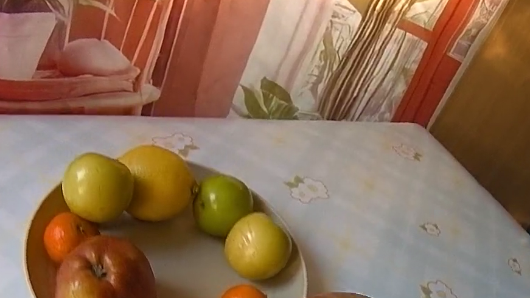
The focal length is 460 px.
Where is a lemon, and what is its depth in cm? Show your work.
Position in the image: (160, 182)
Endpoints: (153, 144), (164, 221)
Apparent size = sqrt((164 - 153)**2 + (221 - 144)**2) = 78 px
Actual size ~ 5.5 cm
Depth = focal length * actual size / apparent size = 460 * 5.5 / 78 = 32.4 cm
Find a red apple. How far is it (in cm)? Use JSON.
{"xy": [105, 291], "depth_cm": 21.5}
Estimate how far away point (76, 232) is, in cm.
25.7
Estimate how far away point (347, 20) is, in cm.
58.9
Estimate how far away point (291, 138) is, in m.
0.506
